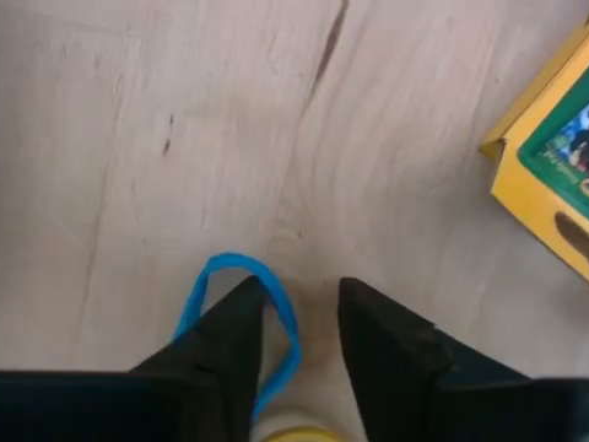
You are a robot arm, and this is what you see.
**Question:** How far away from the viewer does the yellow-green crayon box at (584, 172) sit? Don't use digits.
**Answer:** ten centimetres

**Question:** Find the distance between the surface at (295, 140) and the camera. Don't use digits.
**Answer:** eleven centimetres

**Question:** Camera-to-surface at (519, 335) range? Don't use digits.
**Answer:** eleven centimetres

